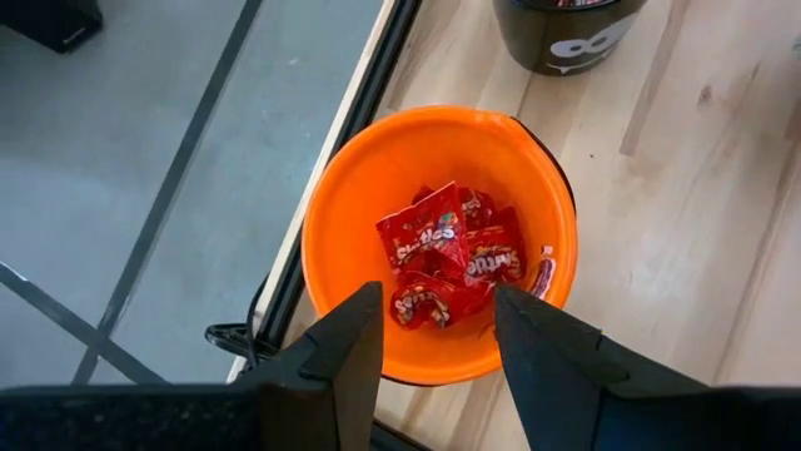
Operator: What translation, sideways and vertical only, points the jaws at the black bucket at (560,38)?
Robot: 106 millimetres to the right, 87 millimetres up
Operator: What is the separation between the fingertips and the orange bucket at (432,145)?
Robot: ~190 millimetres
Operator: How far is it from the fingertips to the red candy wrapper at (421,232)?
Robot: ~201 millimetres
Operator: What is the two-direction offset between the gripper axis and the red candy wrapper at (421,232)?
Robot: 2 millimetres to the right, 52 millimetres down
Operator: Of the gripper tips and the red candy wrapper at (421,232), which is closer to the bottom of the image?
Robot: the gripper tips
